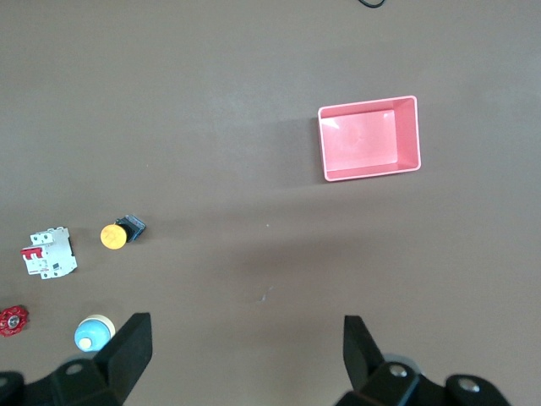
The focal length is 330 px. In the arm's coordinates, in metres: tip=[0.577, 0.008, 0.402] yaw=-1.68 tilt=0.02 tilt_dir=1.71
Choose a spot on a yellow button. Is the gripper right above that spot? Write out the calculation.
Yellow button: at (113, 236)
Where the gripper would land: (268, 210)
Gap right in the image ≈ -0.235 m
Gap up in the image ≈ -0.027 m
Image right, in the arm's axes = (cos(yaw), sin(yaw)) = (cos(-1.68), sin(-1.68)) = (-0.109, -0.994)
Image up, in the arm's axes = (-sin(yaw), cos(yaw)) = (0.994, -0.109)
Move = gap right · image right + gap up · image up = -0.235 · (-0.109, -0.994) + (-0.027) · (0.994, -0.109) = (-0.001, 0.237) m
New position = tip + move = (0.577, 0.008) + (-0.001, 0.237) = (0.576, 0.245) m
Length of the move = √((-0.001)² + 0.237²) = 0.237 m
Lined up (within 0.02 m)? 0.237 ≥ 0.02, so no
